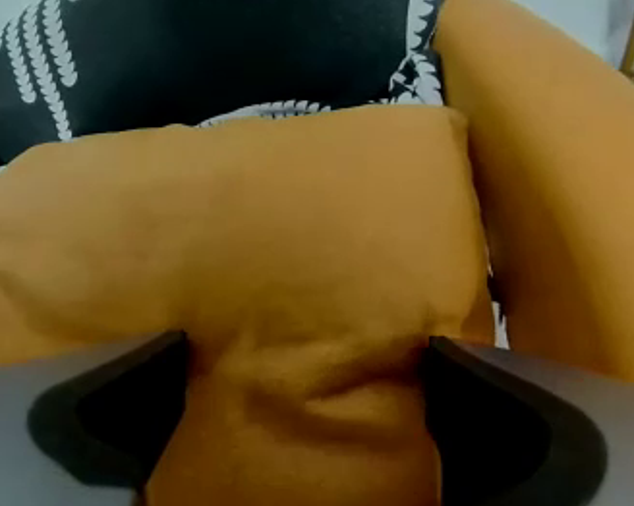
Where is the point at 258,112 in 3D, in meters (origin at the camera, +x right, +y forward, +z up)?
(-0.080, 0.358, 0.188)

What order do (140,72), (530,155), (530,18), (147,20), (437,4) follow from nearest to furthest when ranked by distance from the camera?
(530,155) → (530,18) → (437,4) → (147,20) → (140,72)

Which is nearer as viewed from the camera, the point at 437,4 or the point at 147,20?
the point at 437,4

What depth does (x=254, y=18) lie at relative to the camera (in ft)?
0.890

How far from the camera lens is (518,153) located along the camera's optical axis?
0.414ft

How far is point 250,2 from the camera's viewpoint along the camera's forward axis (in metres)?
0.259

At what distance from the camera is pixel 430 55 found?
0.757 ft

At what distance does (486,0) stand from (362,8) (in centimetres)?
13.3

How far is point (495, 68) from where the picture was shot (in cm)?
14.9

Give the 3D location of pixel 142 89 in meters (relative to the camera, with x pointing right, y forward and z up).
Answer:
(-0.257, 0.341, 0.230)

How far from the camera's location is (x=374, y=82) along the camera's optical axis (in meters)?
0.310

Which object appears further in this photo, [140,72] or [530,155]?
[140,72]

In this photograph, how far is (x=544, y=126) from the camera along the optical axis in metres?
0.113

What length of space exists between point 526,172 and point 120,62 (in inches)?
19.19

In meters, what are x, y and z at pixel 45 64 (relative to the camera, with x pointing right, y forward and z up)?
(-0.456, 0.308, 0.292)

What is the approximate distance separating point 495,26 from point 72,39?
1.797 ft

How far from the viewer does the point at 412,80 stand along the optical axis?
0.244 m

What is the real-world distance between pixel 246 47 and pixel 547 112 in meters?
0.331

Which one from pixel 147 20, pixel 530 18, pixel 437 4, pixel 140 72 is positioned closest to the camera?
pixel 530 18

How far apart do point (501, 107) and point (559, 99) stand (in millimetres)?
34

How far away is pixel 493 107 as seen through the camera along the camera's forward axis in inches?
5.70

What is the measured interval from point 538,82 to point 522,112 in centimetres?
2.5
